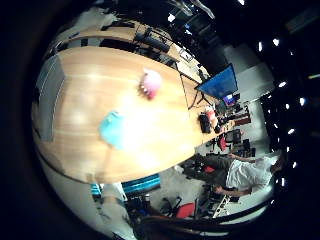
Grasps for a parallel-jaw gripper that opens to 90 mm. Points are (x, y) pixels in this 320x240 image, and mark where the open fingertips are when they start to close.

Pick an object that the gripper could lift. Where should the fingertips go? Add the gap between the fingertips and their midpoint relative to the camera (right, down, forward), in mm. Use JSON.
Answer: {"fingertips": [[103, 118], [126, 130]], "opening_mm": 90, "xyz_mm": [-175, 47, 218]}

